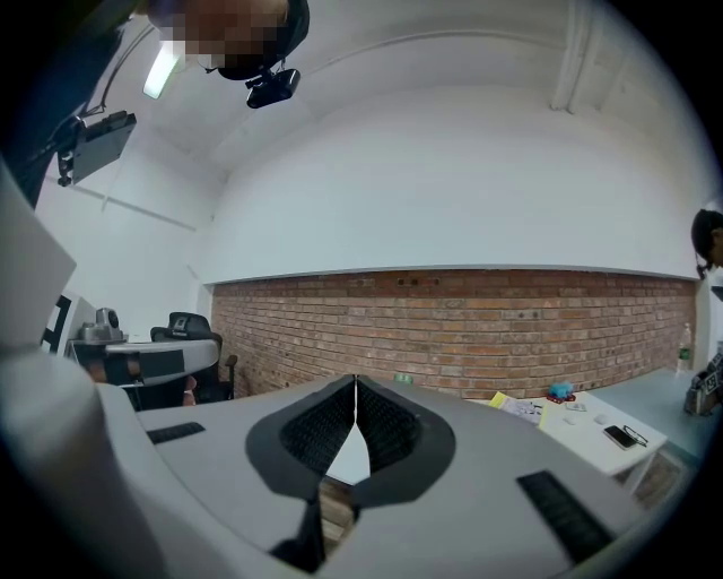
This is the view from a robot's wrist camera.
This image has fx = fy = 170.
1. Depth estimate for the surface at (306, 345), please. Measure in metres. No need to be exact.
That's 1.14 m.
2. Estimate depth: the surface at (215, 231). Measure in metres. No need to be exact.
Roughly 1.80 m.
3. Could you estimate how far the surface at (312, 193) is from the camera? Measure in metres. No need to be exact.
It's roughly 1.12 m from the lens.
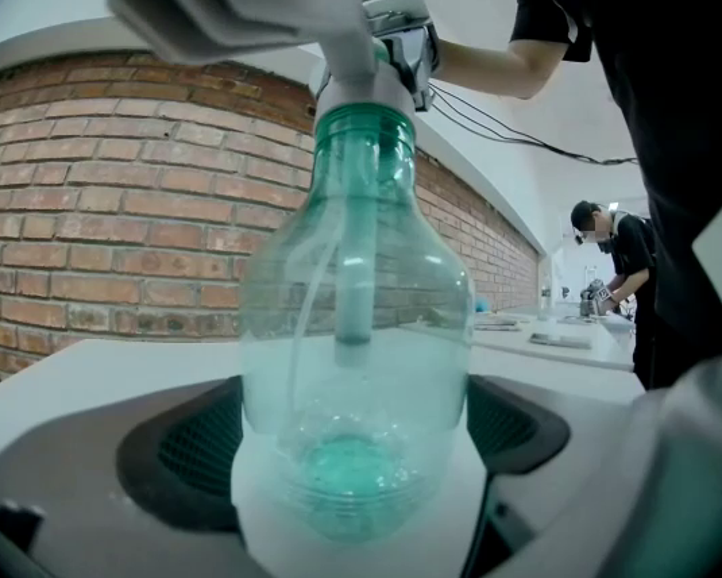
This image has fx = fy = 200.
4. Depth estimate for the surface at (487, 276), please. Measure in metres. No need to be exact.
That's 1.12 m.
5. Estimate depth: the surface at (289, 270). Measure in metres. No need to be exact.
Roughly 0.08 m.
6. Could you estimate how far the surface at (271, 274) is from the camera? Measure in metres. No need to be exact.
It's roughly 0.08 m from the lens.
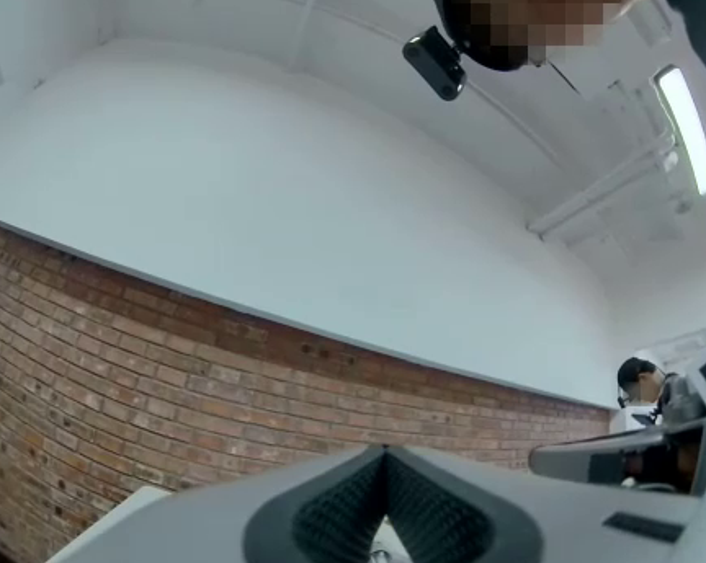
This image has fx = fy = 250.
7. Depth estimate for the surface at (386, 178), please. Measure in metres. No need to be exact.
That's 1.31 m.
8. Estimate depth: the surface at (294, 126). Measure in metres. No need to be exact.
Roughly 1.25 m.
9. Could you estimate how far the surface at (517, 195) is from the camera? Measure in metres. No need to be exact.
It's roughly 1.95 m from the lens.
